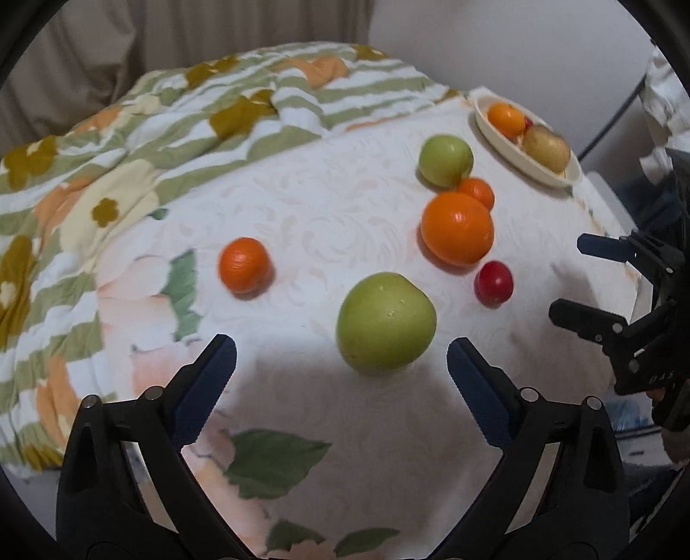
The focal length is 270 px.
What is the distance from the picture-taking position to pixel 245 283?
0.152 metres

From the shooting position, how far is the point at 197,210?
7.82 inches

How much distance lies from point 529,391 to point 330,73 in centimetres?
90.1

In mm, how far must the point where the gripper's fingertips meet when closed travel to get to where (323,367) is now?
38

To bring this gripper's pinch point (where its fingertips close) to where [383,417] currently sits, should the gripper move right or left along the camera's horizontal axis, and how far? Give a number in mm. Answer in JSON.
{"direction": "right", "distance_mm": 25}

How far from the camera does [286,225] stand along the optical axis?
199 millimetres

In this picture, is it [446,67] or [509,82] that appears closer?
[509,82]

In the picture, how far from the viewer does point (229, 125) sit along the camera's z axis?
0.500 meters

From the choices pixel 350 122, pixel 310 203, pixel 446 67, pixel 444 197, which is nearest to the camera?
pixel 444 197

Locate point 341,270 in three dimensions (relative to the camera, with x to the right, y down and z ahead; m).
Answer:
(-0.001, 0.005, 0.185)

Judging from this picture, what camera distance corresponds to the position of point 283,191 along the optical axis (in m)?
0.214

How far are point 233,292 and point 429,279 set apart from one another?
0.141m

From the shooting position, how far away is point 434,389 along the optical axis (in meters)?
0.151

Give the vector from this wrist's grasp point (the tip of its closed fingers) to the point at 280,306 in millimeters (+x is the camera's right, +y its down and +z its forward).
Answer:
(-40, -7, 38)

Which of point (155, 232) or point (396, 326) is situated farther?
point (155, 232)

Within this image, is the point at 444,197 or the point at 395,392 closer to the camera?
the point at 395,392

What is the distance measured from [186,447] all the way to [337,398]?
10.6 centimetres

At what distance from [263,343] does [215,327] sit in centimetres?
3.5

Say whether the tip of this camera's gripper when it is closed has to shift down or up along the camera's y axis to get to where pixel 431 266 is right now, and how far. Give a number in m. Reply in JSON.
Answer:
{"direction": "up", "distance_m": 0.033}

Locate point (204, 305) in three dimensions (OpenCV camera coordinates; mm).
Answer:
(-94, 28, 163)

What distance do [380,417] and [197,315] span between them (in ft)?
0.446

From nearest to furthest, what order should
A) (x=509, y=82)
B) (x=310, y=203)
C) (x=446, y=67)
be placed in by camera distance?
(x=310, y=203), (x=509, y=82), (x=446, y=67)

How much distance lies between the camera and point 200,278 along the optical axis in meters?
0.171

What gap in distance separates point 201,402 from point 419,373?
130 millimetres

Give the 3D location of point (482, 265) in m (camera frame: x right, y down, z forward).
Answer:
(0.117, 0.001, 0.200)

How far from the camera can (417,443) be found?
0.438 feet

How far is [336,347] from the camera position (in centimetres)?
16.0
